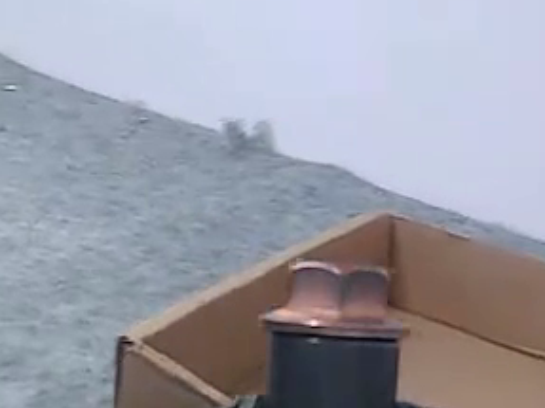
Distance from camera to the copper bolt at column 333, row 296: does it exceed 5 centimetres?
Yes.
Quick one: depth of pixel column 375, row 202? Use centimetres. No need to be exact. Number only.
47
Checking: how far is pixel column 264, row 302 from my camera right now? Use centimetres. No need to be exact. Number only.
29
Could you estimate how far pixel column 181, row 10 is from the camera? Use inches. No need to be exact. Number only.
22
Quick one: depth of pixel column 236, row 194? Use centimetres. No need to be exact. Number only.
45
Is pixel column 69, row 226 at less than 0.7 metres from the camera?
Yes.
